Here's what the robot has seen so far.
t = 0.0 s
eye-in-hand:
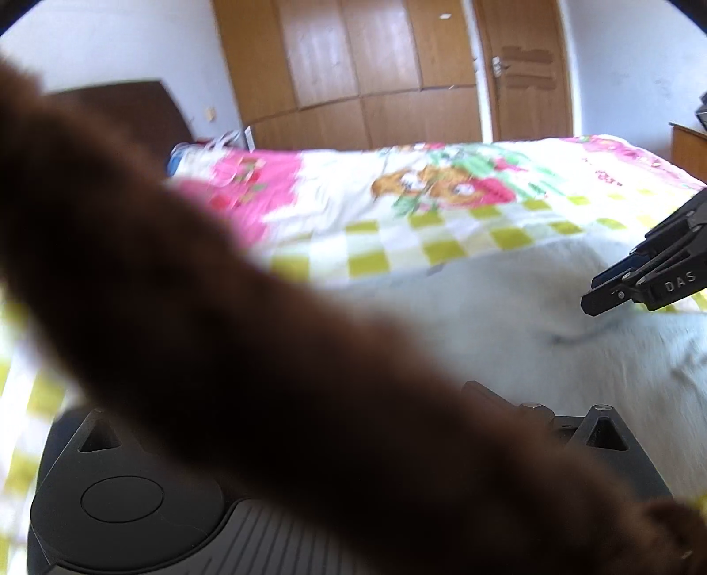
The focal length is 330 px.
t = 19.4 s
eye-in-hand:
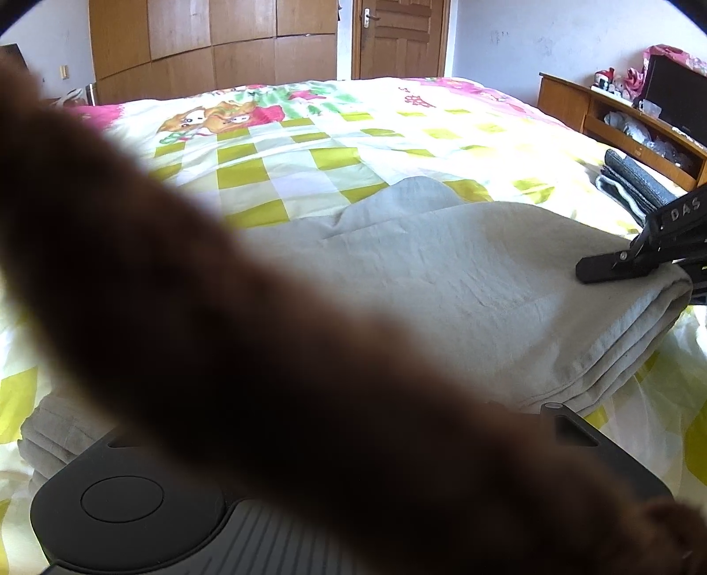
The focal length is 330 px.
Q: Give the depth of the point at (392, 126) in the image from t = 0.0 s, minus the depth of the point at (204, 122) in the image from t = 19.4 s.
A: 148 cm
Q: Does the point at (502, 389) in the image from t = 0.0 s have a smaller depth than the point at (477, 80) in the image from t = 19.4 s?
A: yes
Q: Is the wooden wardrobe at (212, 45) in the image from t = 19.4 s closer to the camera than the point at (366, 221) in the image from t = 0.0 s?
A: no
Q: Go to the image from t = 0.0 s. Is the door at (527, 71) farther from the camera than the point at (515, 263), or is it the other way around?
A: the door at (527, 71)
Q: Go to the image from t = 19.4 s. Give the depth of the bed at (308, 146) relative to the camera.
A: 40 cm
